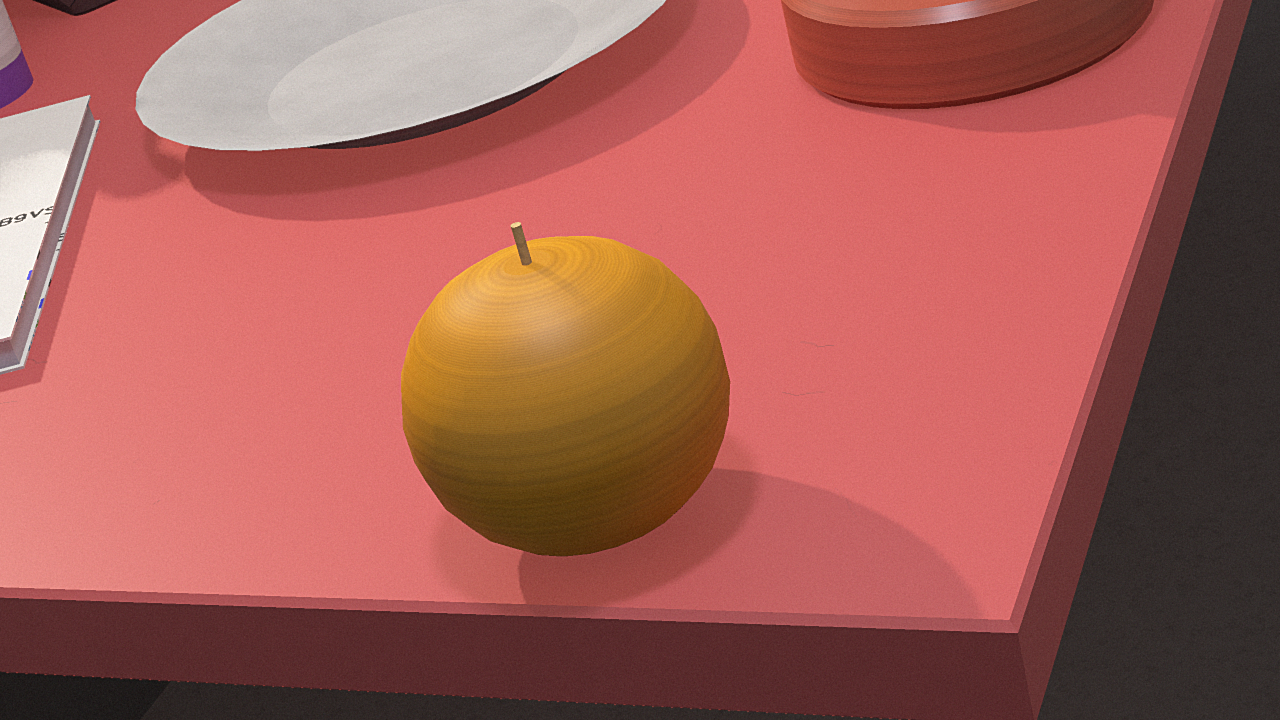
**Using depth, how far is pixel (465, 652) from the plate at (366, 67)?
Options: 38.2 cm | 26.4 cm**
38.2 cm

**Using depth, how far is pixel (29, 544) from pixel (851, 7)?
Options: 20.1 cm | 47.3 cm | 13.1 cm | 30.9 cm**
30.9 cm

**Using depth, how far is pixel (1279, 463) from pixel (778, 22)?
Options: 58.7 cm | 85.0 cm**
85.0 cm

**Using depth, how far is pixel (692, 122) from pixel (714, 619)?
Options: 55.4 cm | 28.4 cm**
28.4 cm

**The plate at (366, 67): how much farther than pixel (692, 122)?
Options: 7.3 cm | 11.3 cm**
11.3 cm

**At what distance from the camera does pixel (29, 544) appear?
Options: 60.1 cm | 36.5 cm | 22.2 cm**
60.1 cm

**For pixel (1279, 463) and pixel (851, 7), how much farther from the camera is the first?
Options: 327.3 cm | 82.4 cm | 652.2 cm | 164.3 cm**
82.4 cm

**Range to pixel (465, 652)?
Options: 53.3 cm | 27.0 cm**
53.3 cm

